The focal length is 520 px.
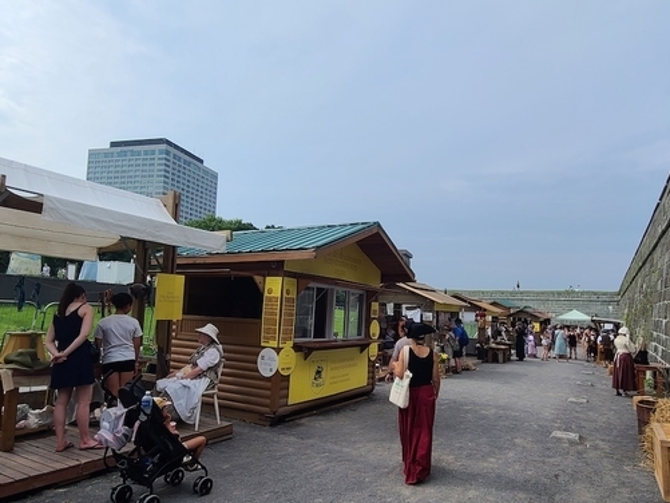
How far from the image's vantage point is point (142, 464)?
4385 mm

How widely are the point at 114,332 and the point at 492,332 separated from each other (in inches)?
887

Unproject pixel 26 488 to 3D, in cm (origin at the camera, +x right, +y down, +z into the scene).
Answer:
(-262, 203, 453)

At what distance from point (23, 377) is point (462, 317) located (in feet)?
64.7

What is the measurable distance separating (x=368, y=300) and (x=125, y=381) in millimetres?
5471

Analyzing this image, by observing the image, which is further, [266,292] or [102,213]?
[266,292]

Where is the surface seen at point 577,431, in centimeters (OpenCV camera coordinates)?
(370, 275, 769)

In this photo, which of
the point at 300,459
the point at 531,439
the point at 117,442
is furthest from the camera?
the point at 531,439

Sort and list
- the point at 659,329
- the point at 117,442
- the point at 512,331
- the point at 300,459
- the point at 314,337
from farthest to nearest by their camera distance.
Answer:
1. the point at 512,331
2. the point at 659,329
3. the point at 314,337
4. the point at 300,459
5. the point at 117,442

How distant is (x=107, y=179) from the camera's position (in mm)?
66527

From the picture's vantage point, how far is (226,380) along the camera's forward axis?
26.8 feet

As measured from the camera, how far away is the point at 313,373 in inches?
341

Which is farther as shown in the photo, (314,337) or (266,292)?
(314,337)

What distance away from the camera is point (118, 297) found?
563 centimetres

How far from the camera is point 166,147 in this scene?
2546 inches

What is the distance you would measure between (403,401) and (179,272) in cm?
503

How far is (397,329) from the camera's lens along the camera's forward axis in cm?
1688

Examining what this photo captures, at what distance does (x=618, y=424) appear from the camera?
27.1ft

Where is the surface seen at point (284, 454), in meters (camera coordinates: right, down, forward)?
(-0.59, 2.41, 6.16)

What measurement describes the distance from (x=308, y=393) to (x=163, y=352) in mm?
2448

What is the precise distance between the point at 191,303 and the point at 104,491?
4.22 metres

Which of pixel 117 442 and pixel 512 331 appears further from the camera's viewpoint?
pixel 512 331

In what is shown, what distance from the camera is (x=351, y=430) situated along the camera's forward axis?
299 inches
